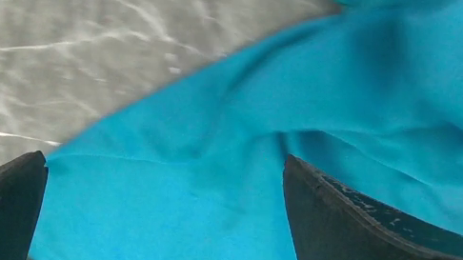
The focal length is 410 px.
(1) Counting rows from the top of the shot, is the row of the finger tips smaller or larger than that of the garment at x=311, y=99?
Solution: larger
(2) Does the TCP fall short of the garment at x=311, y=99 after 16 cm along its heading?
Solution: nope
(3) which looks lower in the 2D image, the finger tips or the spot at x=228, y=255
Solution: the spot at x=228, y=255
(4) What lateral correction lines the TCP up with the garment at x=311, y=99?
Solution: right 8.3 cm
